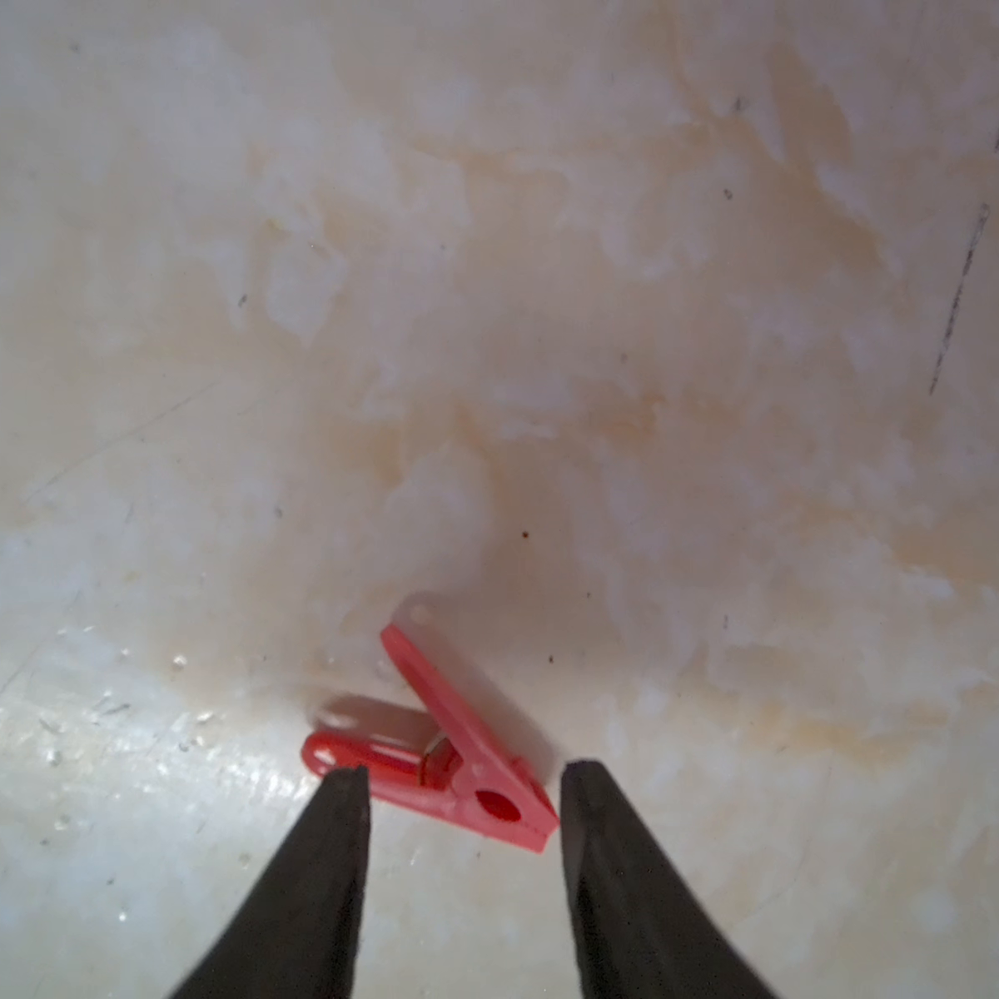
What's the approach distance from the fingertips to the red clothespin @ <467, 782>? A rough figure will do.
The red clothespin @ <467, 782> is 2 centimeters ahead.
